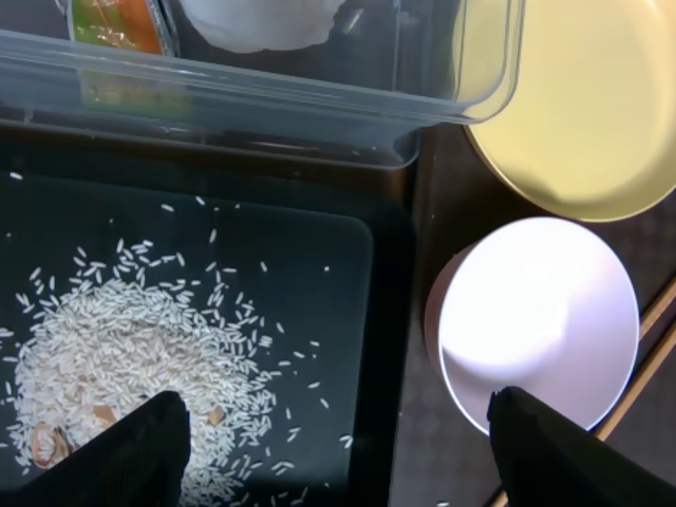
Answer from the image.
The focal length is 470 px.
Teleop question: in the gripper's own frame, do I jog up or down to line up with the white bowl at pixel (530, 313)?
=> down
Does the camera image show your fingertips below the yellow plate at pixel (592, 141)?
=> yes
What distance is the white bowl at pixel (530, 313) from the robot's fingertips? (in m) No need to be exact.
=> 0.23
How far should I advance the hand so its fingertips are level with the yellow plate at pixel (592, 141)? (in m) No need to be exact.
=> 0.23
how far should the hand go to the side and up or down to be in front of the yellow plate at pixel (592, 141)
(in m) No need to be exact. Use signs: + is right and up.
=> (0.17, 0.00)
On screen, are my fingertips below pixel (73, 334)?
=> yes
